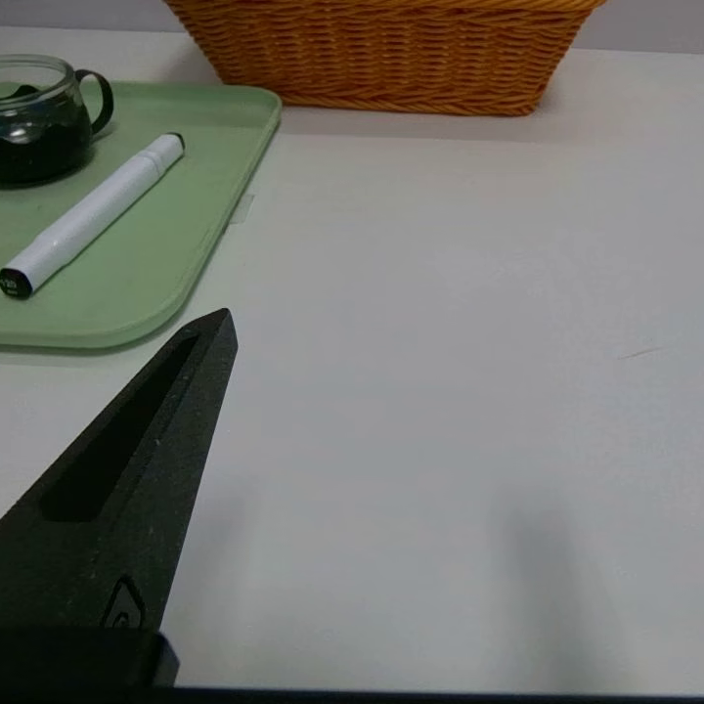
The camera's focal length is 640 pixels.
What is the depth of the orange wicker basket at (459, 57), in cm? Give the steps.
Actual size ≈ 23.7 cm
Opposite edges: (207, 57), (561, 57)
Size in the image = 561 - 207 = 354 px
Distance = focal length × actual size / size in the image = 640 × 23.7 / 354 = 42.8 cm
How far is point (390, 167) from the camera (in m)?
0.386
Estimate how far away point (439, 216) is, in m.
0.344
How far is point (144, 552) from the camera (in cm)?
7.9
